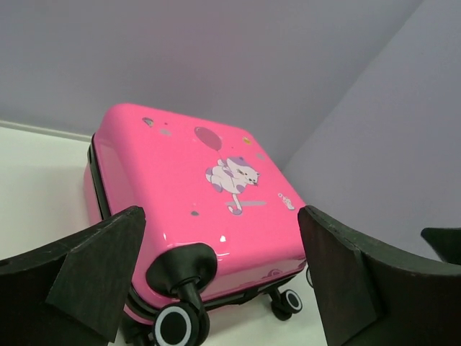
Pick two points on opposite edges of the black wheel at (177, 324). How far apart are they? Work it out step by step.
Actual span ≈ 5.5 cm
Opposite edges: (153, 324), (199, 324)
Apparent span = 199 - 153 = 46 px
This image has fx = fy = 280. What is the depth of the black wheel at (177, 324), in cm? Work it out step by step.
Depth = focal length * actual span / apparent span = 280 * 5.5 / 46 = 33.5 cm
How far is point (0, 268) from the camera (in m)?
0.07
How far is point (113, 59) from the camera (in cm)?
63.1
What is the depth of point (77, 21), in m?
0.56
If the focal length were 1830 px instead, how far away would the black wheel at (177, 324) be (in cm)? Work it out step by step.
Depth = focal length * actual span / apparent span = 1830 * 5.5 / 46 = 218.8 cm
